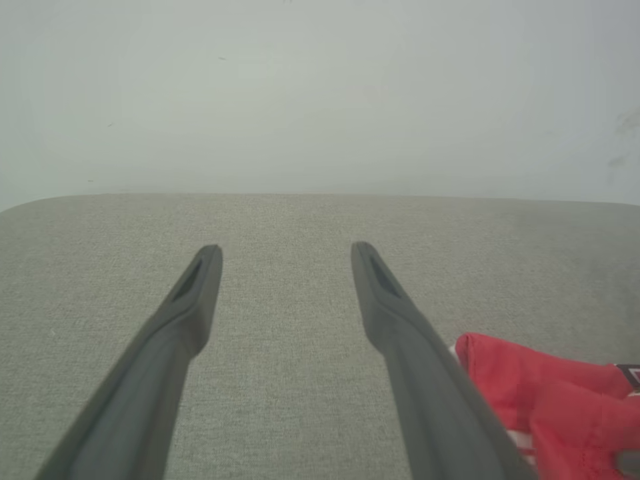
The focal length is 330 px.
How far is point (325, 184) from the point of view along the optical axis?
26.92 inches

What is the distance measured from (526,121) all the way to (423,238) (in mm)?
454

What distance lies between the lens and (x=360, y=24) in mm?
523

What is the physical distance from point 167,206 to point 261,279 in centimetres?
20.7

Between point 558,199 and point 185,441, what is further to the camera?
point 558,199

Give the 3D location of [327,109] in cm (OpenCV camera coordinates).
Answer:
(1.2, -24.1, 59.7)

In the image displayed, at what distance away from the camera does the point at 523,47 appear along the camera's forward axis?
0.58 m

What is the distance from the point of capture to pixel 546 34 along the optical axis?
0.57m

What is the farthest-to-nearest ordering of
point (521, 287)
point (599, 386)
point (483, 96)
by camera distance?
point (483, 96) → point (521, 287) → point (599, 386)

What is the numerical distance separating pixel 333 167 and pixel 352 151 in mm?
50

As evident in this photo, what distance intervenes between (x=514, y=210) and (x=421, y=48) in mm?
315

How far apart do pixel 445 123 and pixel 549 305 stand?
1.426 ft

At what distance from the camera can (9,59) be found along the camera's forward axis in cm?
48.7

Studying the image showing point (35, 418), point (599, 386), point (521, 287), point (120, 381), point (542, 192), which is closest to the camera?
point (120, 381)

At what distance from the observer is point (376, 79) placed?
57.7 cm

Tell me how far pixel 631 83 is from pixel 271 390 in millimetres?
868

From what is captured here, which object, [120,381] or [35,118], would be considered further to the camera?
[35,118]

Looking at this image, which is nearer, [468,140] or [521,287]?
[521,287]

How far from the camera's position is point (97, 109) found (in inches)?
21.63

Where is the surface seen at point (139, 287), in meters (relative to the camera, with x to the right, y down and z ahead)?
(-0.166, 0.044, 0.291)

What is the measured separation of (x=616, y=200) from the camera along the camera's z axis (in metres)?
0.80

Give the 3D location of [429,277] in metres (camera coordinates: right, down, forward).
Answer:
(0.108, 0.037, 0.334)

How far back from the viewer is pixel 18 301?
0.877ft
